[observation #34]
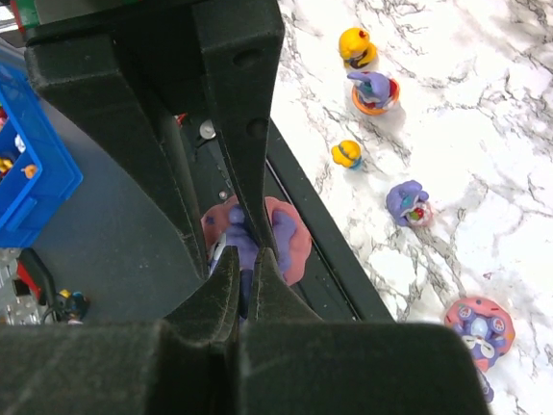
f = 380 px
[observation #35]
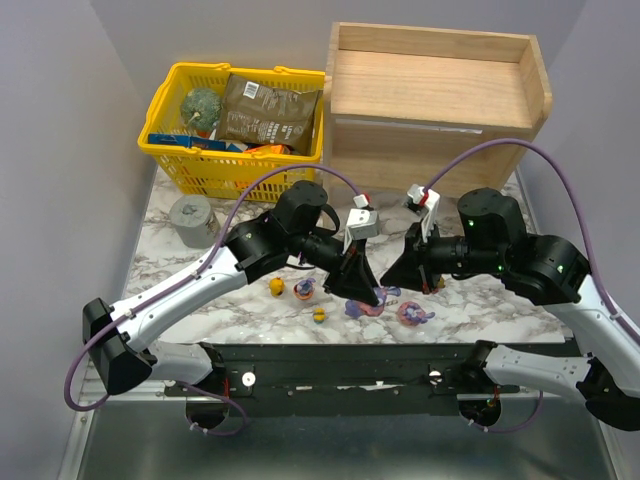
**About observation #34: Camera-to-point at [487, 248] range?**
40.0 cm

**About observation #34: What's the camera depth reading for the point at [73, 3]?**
8.4 cm

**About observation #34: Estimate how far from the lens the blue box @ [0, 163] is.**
70.2 cm

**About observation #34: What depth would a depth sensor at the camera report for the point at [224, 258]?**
12.6 cm

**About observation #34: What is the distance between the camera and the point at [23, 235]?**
66.7 cm

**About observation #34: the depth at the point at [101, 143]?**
10.9 cm

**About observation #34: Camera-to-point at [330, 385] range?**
3.1 cm

